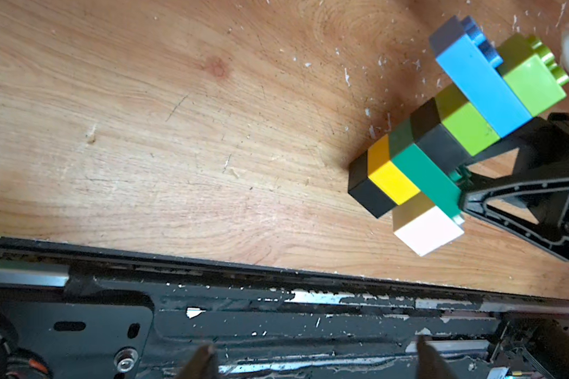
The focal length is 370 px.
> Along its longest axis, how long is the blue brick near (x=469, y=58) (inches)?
2.8
